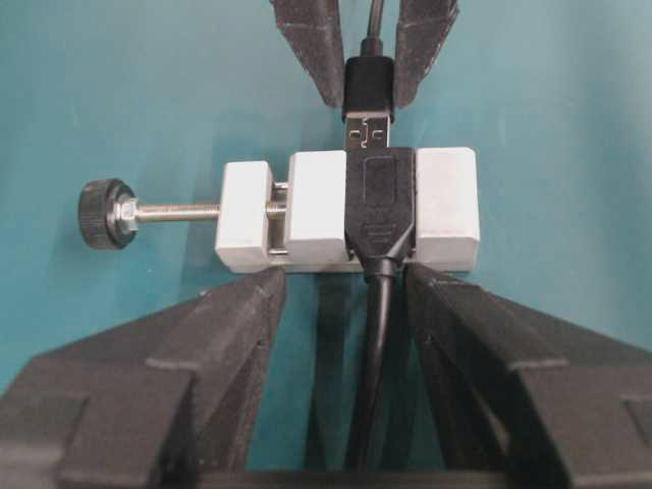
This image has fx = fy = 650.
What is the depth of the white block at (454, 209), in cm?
15.2
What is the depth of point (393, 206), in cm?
15.4
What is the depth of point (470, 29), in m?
0.203
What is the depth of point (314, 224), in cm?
15.6
